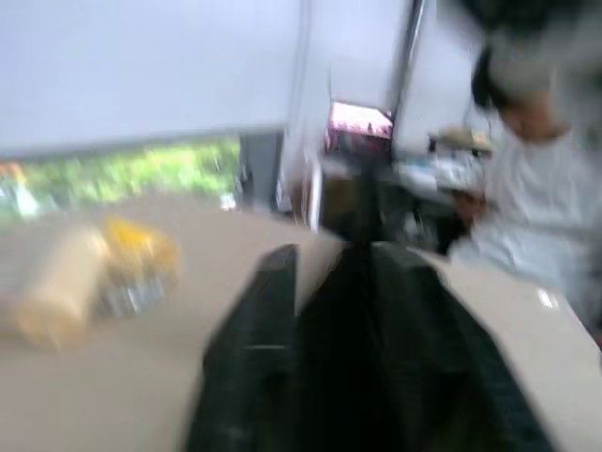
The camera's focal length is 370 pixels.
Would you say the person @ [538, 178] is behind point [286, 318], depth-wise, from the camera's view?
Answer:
yes
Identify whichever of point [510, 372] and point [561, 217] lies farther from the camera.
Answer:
point [561, 217]
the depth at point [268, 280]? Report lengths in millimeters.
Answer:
80 mm
